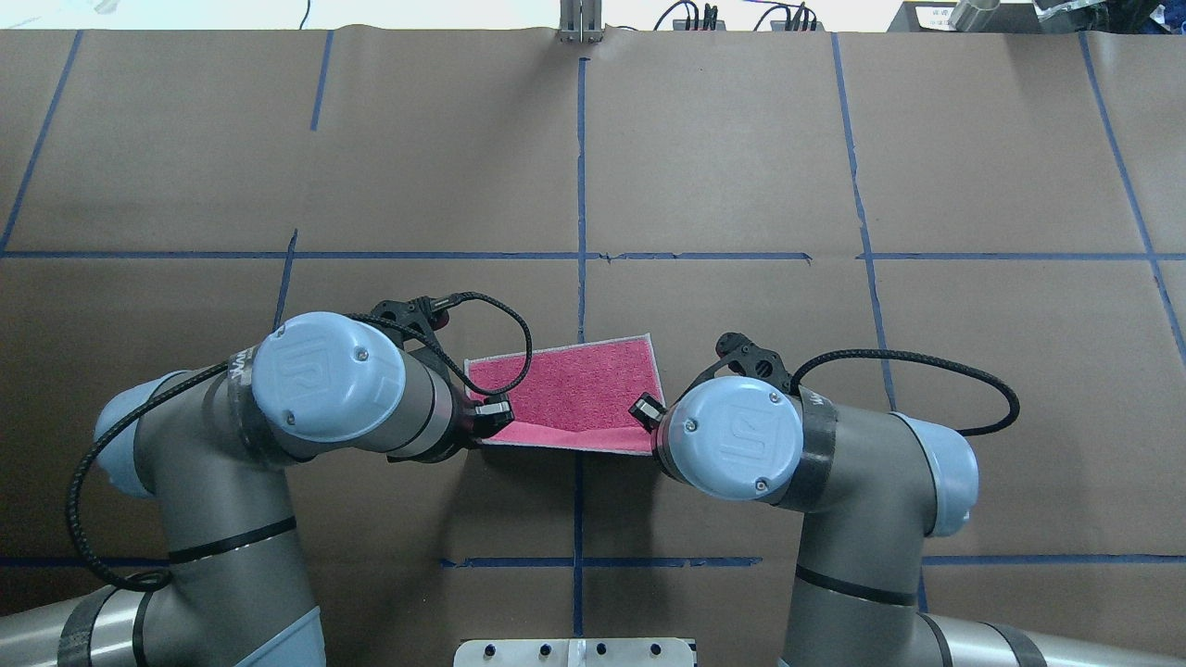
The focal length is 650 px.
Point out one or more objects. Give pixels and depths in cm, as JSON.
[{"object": "silver metal cylinder", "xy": [968, 16], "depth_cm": 107.8}, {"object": "aluminium frame post", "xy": [580, 20], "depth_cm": 99.0}]
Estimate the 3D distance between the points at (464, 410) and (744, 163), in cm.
61.2
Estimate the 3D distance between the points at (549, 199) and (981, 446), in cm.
65.2
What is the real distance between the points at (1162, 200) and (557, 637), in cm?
103.4
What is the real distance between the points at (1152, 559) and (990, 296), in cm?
35.9
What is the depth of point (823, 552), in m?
0.413
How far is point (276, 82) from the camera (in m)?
0.993
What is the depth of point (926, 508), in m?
0.405
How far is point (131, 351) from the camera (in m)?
0.840
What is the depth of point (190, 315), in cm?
85.9
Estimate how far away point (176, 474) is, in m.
0.391
